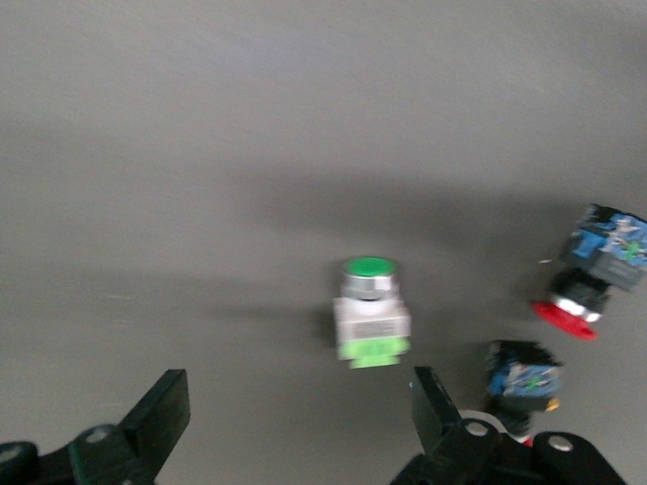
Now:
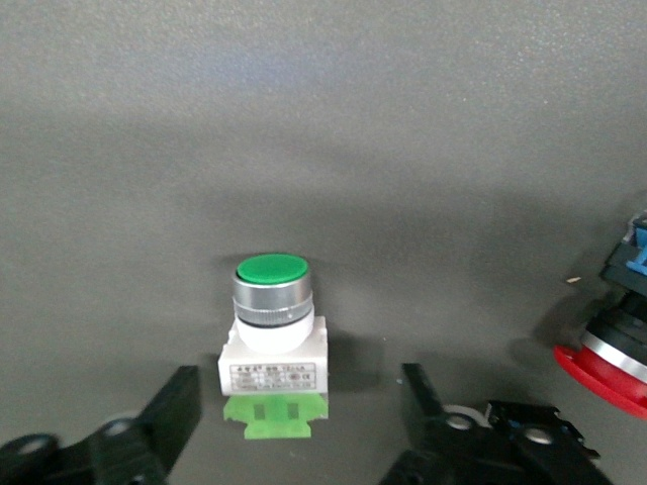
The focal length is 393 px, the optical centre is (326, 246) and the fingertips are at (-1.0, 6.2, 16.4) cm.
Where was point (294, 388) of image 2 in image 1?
[385, 335]
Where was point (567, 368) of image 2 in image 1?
[541, 314]
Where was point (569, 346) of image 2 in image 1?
[542, 301]
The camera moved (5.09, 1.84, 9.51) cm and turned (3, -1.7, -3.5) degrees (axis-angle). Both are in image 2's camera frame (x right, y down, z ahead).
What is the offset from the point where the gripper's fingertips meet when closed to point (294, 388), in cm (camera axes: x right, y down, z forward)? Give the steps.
Same point in image 1: (385, 335)
Lens distortion: small
Corrected for the turn = (385, 335) rotated by (-3, 1.7, 3.5) degrees = (392, 361)
Shift in x = 392 - 294 = 98 px
Pixels from centre = 392 - 326 = 66 px
Depth = (focal length * move right - pixels from centre * move ahead) / shift = (393 * 5.09 - 66 * 9.51) / 98 = (2000.37 - 627.66) / 98 = 1372.71 / 98 = 14.0 cm
Right of the camera = (x - centre x) * depth / focal length = (294 - 326) * 14.0 / 393 = -1.1 cm
Down from the camera = (y - centre y) * depth / focal length = (388 - 246) * 14.0 / 393 = 5.1 cm
Offset = (right, down, depth) - fingertips = (-1.1, 5.1, 14.0) - (-1.0, 6.2, 16.4) = (-0.1, -1.1, -2.4) cm
Would closing now pinch that exact spot? maybe
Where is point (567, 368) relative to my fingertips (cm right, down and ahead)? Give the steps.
Same point in image 1: (541, 314)
Lens distortion: small, but there's too little parallax to triangulate reliably
Depth: about 14.8 cm
Right of the camera = (x - centre x) * depth / focal length = (567 - 326) * 14.8 / 393 = 9.1 cm
Down from the camera = (y - centre y) * depth / focal length = (368 - 246) * 14.8 / 393 = 4.6 cm
Offset = (right, down, depth) - fingertips = (9.1, 4.6, 14.8) - (-1.0, 6.2, 16.4) = (10.1, -1.6, -1.6) cm
Would closing now pinch that exact spot? no
